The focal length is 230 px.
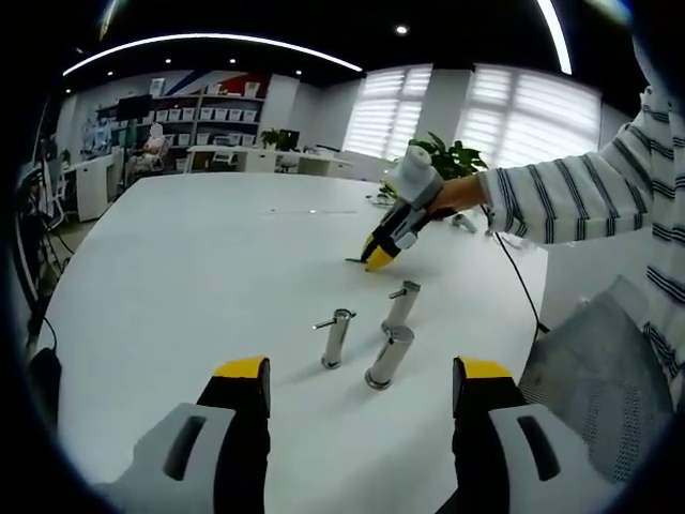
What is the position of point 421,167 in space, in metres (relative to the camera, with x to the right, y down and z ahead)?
(0.082, -0.123, 0.272)

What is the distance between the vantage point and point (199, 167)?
3534 millimetres

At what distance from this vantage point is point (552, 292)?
1665 millimetres

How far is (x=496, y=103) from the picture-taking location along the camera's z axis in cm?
181.8

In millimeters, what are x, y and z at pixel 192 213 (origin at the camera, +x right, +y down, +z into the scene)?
(-375, -109, 404)

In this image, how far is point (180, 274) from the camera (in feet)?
0.77

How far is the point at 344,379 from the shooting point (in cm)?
18.6

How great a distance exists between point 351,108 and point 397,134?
58.96 inches

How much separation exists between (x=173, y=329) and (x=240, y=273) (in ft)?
0.42

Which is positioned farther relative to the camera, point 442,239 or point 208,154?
point 208,154

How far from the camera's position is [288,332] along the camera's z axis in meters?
0.22

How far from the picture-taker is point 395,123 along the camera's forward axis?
3.10 meters

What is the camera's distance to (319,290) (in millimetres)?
295

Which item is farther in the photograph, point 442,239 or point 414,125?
point 414,125

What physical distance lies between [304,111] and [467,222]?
534.7 centimetres

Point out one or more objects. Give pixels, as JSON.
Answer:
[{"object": "striped sleeve", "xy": [567, 198]}]

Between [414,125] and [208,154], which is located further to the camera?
[208,154]

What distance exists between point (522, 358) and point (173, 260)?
53.8 cm
